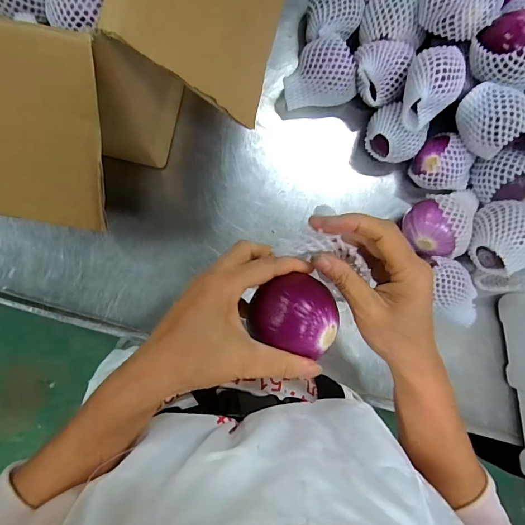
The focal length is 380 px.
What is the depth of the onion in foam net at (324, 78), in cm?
51.1
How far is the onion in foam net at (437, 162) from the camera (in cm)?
52.2
